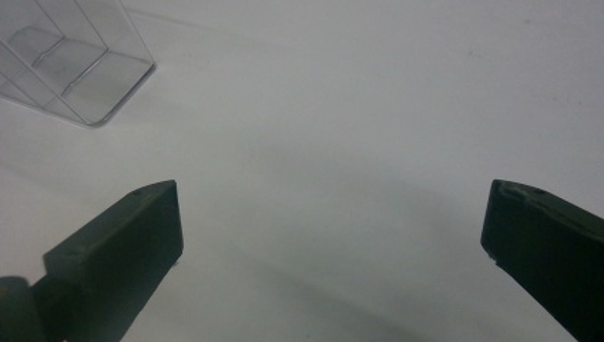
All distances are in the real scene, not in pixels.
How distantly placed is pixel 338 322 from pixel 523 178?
109 millimetres

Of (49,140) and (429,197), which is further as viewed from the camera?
(49,140)

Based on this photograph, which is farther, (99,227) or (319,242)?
(319,242)

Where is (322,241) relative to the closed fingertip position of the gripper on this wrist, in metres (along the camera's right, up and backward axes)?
(0.001, -0.022, -0.023)

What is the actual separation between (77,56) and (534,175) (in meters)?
0.291

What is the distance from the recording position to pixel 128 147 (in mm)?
170

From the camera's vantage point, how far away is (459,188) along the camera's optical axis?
0.473 feet

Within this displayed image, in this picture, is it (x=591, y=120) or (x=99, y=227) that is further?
(x=591, y=120)

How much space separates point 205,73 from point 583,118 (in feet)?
0.697

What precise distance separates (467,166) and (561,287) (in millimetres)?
95

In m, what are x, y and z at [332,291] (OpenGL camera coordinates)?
(0.013, -0.048, -0.125)

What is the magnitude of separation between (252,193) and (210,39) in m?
0.128

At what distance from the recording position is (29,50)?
227 millimetres

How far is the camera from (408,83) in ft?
0.593

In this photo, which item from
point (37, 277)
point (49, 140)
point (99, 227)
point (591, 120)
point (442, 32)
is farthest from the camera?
point (442, 32)

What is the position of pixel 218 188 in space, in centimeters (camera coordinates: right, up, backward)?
(-4.1, -0.8, -15.3)

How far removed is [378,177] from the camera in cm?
15.0

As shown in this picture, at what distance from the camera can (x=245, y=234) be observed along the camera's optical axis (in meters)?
0.140

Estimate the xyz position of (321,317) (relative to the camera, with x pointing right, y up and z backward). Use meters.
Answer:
(0.008, -0.057, -0.120)

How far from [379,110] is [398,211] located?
61 mm

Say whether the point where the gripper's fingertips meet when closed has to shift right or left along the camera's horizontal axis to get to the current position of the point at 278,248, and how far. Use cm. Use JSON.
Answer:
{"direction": "left", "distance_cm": 1.9}

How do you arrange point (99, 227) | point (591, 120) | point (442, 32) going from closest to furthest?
point (99, 227) → point (591, 120) → point (442, 32)

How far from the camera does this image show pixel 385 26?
209mm

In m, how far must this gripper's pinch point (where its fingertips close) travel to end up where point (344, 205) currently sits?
0.034

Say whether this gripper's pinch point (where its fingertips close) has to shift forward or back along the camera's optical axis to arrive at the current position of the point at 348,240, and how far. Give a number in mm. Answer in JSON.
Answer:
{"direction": "forward", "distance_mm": 23}

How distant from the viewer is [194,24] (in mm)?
225

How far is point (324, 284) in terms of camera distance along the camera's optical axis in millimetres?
126
